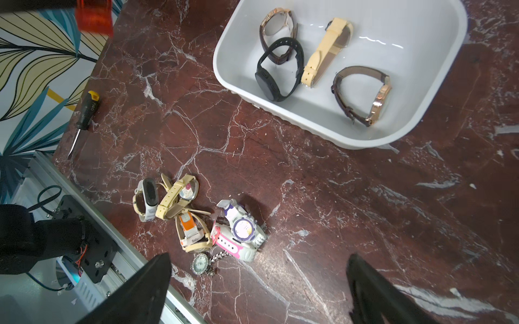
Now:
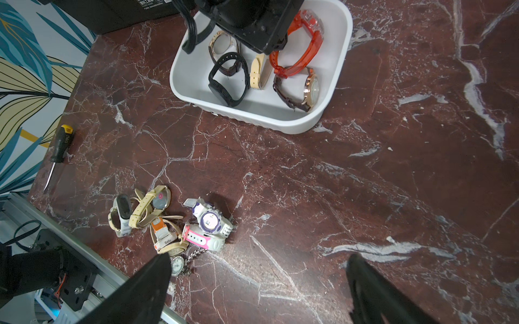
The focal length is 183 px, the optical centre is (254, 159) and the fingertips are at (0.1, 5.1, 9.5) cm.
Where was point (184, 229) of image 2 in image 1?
[213, 230]
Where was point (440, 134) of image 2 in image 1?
out of view
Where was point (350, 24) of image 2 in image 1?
[462, 28]
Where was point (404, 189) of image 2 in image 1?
[484, 238]
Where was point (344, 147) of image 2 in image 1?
[412, 173]
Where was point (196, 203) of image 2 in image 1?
[230, 206]
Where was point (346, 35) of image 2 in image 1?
[453, 42]
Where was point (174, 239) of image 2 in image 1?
[201, 238]
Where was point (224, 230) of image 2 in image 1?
[257, 240]
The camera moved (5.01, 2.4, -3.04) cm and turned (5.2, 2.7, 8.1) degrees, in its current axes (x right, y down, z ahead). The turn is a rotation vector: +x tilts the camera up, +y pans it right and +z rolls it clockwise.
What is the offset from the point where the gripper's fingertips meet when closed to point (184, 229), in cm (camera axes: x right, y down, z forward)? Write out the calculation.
Same point in image 1: (213, 230)
Lens distortion: small
Without the rotation = (213, 230) rotated by (-5.2, -2.7, -8.1) degrees = (214, 257)
Shift in x = 214 - 184 = 30 px
Pixels from centre = 214 - 254 = -40 px
Depth = (focal length × move right - pixels from centre × move ahead) / shift = (183 × 5.01 - (-40) × (-3.04)) / 30 = (916.83 - 121.6) / 30 = 795.23 / 30 = 26.5 cm
Right of the camera ≈ -10.2 cm
Down from the camera ≈ 9.5 cm
From the fingertips = (right, down, depth) - fingertips = (-10.2, 9.5, 26.5) - (0.1, 5.1, 9.5) = (-10.3, 4.4, 17.0) cm
Between the fingers? no
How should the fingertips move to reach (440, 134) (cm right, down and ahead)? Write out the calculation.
Same point in image 1: out of view, so can't triangulate
Depth by eye ≈ 21.5 cm
Right of the camera = (x - centre x) × depth / focal length = (440 - 254) × 21.5 / 183 = 21.9 cm
Down from the camera = (y - centre y) × depth / focal length = (134 - 159) × 21.5 / 183 = -2.9 cm
From the fingertips = (right, down, depth) - fingertips = (21.9, -2.9, 21.5) - (0.1, 5.1, 9.5) = (21.8, -8.0, 12.0) cm
Between the fingers? no
